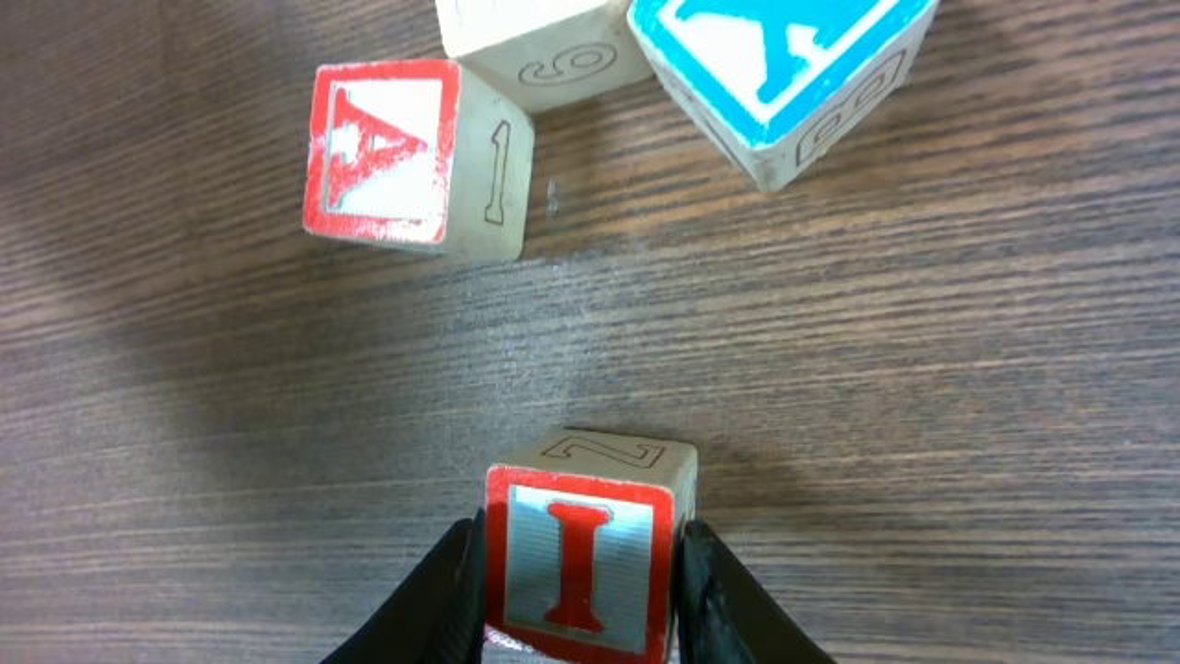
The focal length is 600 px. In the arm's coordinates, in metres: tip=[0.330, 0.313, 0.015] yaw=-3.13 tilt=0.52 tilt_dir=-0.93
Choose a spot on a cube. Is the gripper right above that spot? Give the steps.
Cube: pixel (419, 163)
Where the gripper would land: (583, 549)
Gap right in the image ≈ -0.026 m
Gap up in the image ≈ 0.062 m
Image right, in the arm's axes = (cos(yaw), sin(yaw)) = (cos(-3.13), sin(-3.13)) = (-1.000, -0.012)
Image up, in the arm's axes = (-sin(yaw), cos(yaw)) = (0.012, -1.000)
Move = gap right × image right + gap up × image up = -0.026 × (-1.000, -0.012) + 0.062 × (0.012, -1.000) = (0.027, -0.062) m
Target = tip + move = (0.330, 0.313) + (0.027, -0.062) = (0.357, 0.251) m
Length of the move = √(0.027² + (-0.062)²) = 0.068 m
Lined up (within 0.02 m)? 0.068 ≥ 0.02, so no
